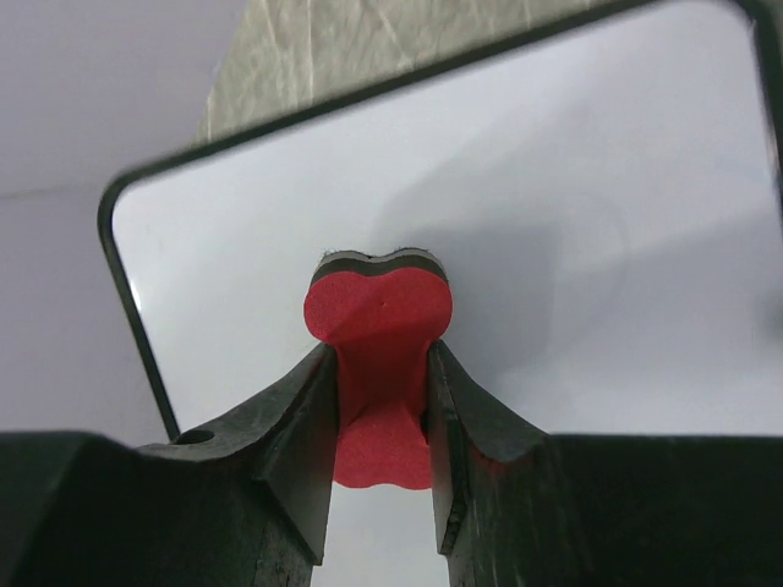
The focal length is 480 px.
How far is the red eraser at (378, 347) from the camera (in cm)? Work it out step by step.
True size ≈ 6.7 cm
Edges: (378, 258), (378, 484)
Apparent size = 484 − 258 = 226 px
Depth = focal length × true size ÷ apparent size = 480 × 6.7 ÷ 226 = 14.2 cm
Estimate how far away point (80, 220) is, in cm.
58.1
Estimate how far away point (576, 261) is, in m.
0.14
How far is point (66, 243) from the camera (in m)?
0.57
